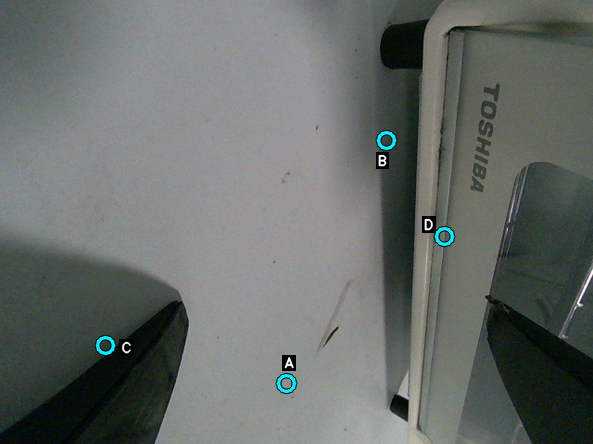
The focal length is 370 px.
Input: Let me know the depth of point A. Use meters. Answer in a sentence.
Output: The depth is 0.16 m.
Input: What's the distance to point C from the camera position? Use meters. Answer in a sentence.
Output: It's roughly 0.09 m from the lens.
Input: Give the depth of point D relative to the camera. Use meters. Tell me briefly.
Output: Roughly 0.17 m.
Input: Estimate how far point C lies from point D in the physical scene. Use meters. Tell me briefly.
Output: Best guess: 0.14 m.
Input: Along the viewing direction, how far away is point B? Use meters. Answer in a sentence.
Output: It's about 0.18 m away.
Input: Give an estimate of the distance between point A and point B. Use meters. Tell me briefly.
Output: Estimated: 0.12 m.
